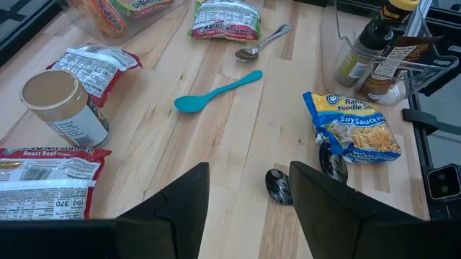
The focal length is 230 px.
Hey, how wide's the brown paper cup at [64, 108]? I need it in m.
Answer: Roughly 0.058m
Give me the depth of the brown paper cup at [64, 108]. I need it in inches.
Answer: Roughly 10.0in
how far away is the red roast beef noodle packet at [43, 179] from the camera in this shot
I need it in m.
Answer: Roughly 0.271m
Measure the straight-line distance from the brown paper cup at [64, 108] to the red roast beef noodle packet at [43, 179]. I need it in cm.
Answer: Roughly 9.2cm
